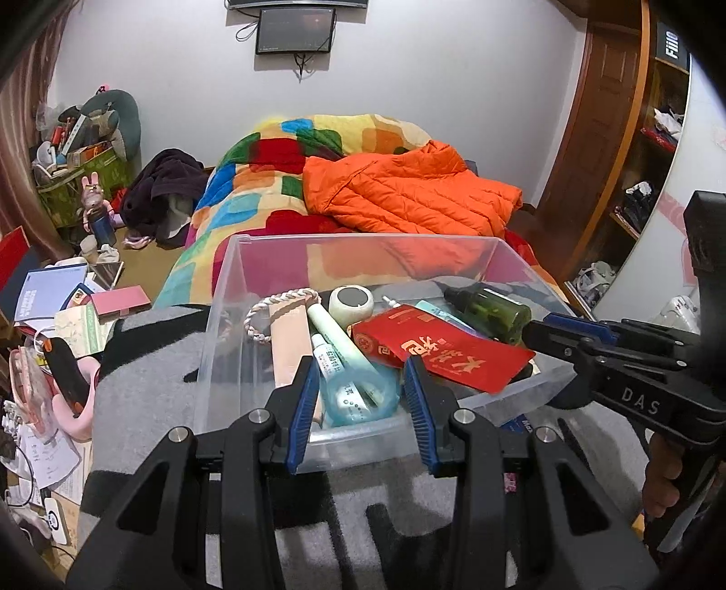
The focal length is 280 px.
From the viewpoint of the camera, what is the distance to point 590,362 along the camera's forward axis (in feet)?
0.31

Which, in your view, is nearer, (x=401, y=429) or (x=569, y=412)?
(x=401, y=429)

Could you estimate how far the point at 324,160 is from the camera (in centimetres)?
65.9

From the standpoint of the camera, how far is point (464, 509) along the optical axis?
0.04 m

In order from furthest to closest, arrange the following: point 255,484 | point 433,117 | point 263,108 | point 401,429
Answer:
point 433,117
point 263,108
point 401,429
point 255,484

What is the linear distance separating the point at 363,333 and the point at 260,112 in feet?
5.30

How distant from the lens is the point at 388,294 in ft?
0.88

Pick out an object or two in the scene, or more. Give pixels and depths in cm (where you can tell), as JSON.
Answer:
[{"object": "orange puffer jacket", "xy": [409, 190], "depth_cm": 52.9}, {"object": "red envelope", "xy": [445, 349], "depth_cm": 17.3}, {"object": "white round case", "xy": [350, 302], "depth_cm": 23.0}, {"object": "clear plastic bin", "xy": [236, 281]}, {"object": "wardrobe", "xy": [645, 149]}, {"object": "green bottle", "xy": [495, 308], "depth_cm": 21.9}]

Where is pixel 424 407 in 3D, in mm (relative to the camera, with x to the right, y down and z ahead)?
(20, 37, 84)

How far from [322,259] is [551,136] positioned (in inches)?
97.78

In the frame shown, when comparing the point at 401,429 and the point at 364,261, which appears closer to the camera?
the point at 401,429

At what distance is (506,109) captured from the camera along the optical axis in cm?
147.4

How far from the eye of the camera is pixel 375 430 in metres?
0.10

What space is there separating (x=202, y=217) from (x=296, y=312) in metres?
0.56

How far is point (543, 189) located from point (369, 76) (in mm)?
1738

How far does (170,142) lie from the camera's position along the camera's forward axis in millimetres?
1190

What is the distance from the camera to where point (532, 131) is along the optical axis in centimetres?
161.0

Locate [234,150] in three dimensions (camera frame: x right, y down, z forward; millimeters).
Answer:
(-367, -404, 656)
